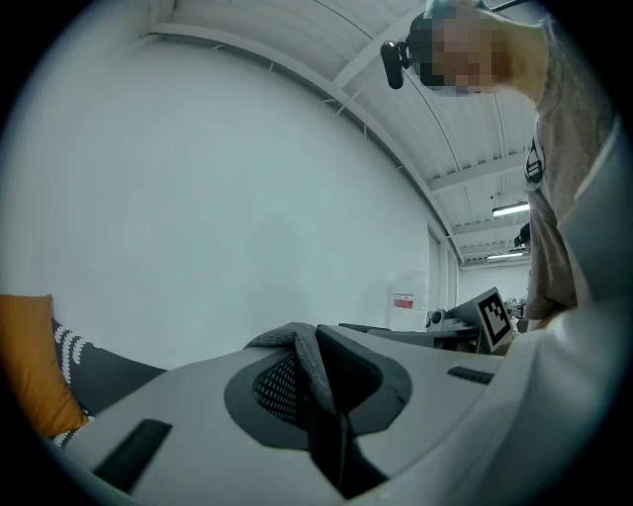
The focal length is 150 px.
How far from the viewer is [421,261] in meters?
1.743

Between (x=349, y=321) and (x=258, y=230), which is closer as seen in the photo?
(x=258, y=230)

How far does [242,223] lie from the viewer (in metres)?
0.608

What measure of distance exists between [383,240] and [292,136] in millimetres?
1054

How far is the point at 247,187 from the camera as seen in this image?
2.079 feet

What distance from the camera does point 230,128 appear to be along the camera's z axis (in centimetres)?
59.1

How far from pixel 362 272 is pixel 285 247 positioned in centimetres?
58.0

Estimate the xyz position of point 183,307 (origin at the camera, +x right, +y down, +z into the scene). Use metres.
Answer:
(-0.504, 0.204, 0.432)

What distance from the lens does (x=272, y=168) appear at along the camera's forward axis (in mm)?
716

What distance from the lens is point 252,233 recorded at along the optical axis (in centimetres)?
63.0

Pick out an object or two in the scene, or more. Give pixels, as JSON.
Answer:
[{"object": "grey woven strap", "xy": [302, 356]}]

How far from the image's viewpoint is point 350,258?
96.0 centimetres

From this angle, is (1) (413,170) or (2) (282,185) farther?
(1) (413,170)

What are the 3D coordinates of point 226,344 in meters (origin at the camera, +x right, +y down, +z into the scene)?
(-0.370, 0.371, 0.500)

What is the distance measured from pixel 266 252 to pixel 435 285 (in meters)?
3.552

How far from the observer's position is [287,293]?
687mm

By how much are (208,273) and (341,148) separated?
126.9 centimetres

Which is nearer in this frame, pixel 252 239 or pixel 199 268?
pixel 199 268
